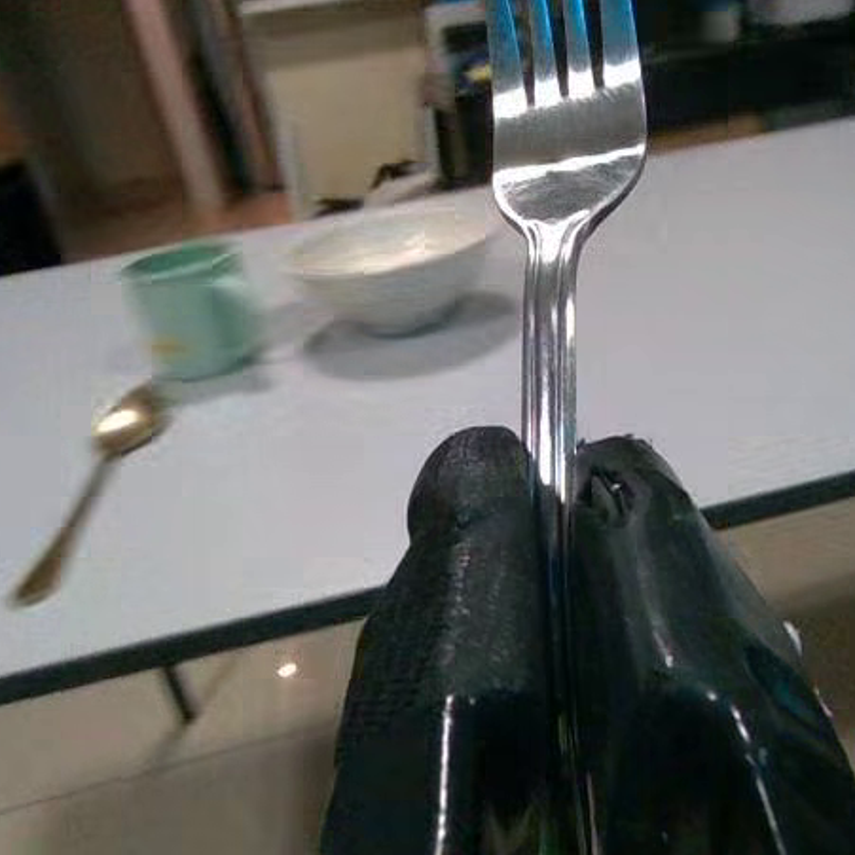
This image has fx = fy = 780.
Operator: Looking at the cup, how wide is it, in cm? Leave out the unit.
Robot: 7.1
Operator: Find the depth of the bowl. Measure in cm. Leave out the unit.
Robot: 48.8
Operator: Need depth of the cup from the camera. Measure in cm. Leave out the unit.
Robot: 50.8
